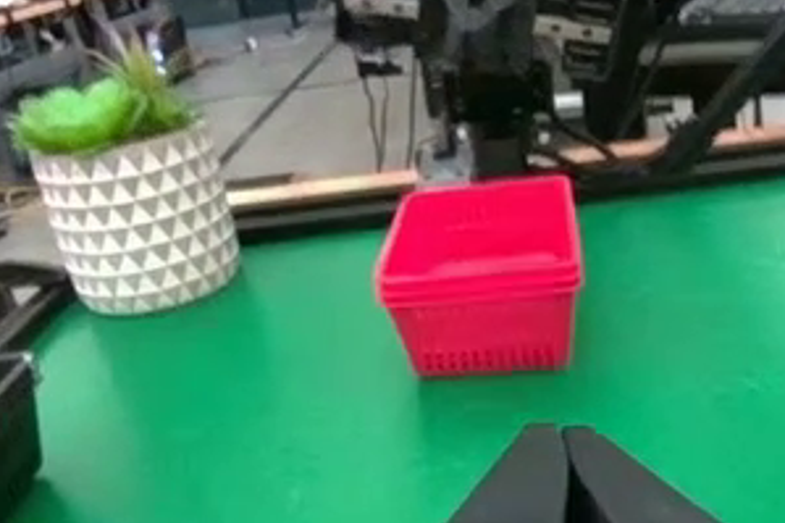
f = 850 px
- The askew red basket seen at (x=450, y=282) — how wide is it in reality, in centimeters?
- Probably around 11.1 centimeters.
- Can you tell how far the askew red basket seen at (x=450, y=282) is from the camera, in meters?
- I'd estimate 0.461 meters.
